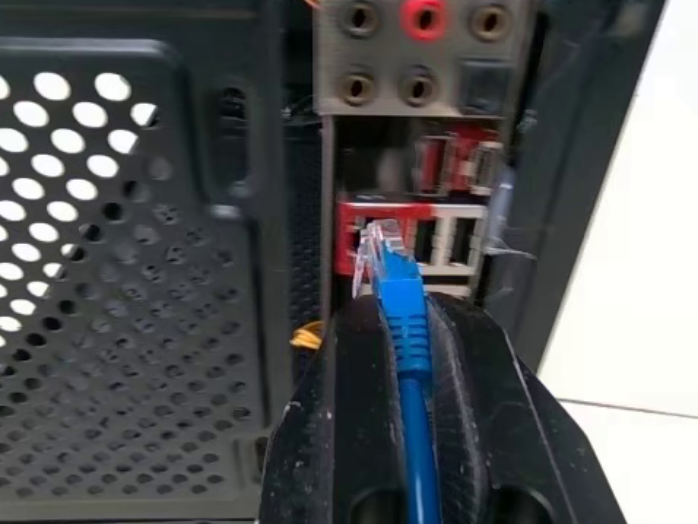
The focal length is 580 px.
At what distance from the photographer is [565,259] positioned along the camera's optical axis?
0.466 feet

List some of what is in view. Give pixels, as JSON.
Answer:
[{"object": "blue ethernet cable", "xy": [405, 349]}]

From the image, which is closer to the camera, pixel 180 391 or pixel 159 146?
pixel 159 146

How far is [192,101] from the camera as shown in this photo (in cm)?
11.2

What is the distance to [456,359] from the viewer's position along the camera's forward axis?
7.1 centimetres

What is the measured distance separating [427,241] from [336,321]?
6.1cm

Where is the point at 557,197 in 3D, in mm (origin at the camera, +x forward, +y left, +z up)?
(130, -47, 15)

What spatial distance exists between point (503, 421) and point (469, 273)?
8.3 cm

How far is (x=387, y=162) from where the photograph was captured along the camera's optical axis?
12.7 centimetres

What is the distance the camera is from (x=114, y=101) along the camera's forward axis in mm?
110

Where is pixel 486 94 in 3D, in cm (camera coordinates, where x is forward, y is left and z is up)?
(11.6, -2.8, 3.4)

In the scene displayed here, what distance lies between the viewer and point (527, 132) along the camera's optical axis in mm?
121

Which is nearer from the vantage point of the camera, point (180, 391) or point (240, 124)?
point (240, 124)

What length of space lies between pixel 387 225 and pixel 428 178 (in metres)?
0.014

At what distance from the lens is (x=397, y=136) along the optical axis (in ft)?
0.408

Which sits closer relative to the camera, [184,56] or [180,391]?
[184,56]

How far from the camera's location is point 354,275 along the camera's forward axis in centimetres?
14.0

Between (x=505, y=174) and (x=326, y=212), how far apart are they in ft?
0.133
